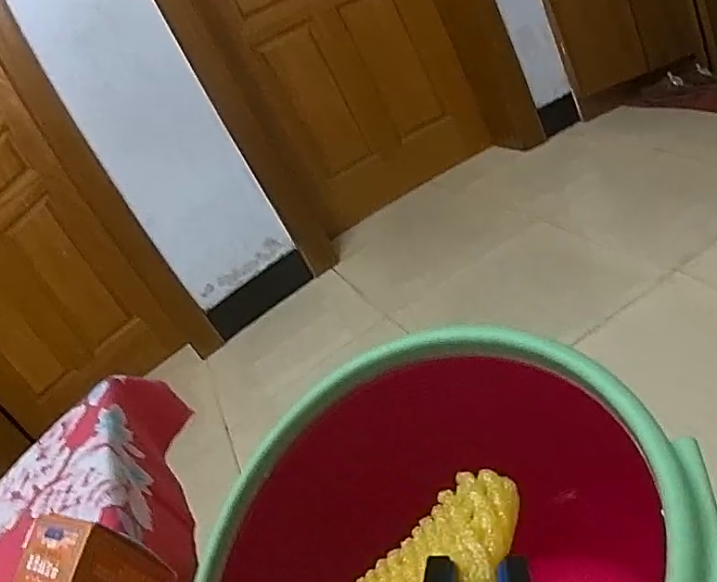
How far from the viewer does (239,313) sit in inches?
71.68

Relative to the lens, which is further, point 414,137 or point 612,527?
point 414,137

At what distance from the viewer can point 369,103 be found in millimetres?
1974

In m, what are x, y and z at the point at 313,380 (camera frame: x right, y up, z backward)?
(-0.112, -0.214, -1.376)

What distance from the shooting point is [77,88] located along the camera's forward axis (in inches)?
56.73

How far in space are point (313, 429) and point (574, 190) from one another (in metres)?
1.461

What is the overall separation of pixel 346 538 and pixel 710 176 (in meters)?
1.459

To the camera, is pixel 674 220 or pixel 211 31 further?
pixel 211 31

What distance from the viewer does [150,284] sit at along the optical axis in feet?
5.562

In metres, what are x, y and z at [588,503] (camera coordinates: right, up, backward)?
(0.132, -0.120, -0.292)

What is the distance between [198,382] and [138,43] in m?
1.044

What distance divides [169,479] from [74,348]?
170.5 cm

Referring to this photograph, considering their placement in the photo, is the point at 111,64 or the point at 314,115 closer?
the point at 111,64

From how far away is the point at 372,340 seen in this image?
4.572 ft

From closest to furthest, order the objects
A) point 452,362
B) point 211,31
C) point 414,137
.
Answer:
point 452,362 → point 211,31 → point 414,137

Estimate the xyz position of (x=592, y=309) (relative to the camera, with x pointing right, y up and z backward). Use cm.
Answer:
(46.9, -2.7, -108.9)

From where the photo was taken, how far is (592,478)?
26.9 centimetres

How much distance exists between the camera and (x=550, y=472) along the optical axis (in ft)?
0.949

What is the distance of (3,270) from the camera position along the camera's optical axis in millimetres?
1714

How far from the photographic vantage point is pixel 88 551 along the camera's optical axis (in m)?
0.157

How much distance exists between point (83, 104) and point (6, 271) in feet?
2.148

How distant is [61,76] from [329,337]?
111.8 cm

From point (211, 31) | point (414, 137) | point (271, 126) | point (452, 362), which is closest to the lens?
point (452, 362)
